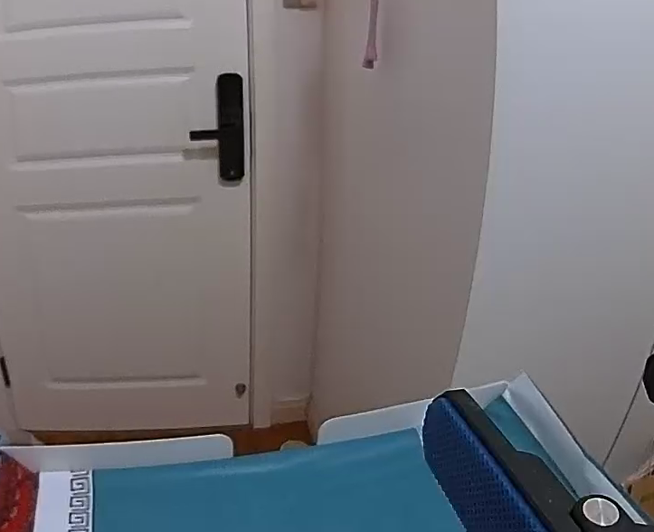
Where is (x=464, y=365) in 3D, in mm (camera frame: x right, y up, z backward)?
(216, -149, -823)

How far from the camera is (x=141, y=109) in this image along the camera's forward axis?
123.9 centimetres

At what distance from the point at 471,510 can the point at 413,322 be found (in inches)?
34.38

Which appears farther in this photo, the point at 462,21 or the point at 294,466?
the point at 462,21

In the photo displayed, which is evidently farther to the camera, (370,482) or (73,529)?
(370,482)

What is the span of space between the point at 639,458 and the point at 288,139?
120.0 centimetres

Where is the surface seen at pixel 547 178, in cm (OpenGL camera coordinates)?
(31.8, 11.7, -73.3)

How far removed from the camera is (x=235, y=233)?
1.44 metres

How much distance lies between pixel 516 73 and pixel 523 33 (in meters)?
0.05

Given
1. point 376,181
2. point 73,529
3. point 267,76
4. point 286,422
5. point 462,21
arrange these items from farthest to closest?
1. point 286,422
2. point 267,76
3. point 376,181
4. point 462,21
5. point 73,529

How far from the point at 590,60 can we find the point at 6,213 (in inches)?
51.79

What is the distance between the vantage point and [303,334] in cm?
161.9

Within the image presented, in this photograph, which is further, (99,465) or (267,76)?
(267,76)

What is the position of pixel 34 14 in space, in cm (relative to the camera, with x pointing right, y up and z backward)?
(-65.9, 60.2, -106.6)

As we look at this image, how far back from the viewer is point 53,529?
46.5 centimetres

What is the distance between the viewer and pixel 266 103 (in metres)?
1.33

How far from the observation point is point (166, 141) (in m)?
1.29

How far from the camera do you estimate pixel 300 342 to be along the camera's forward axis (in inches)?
64.13

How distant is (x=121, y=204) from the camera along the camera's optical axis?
51.66 inches

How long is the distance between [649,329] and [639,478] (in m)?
0.44

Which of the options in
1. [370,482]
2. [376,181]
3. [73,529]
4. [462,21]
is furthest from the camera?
[376,181]

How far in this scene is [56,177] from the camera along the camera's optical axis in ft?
4.05

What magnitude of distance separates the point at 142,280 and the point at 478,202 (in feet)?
3.20
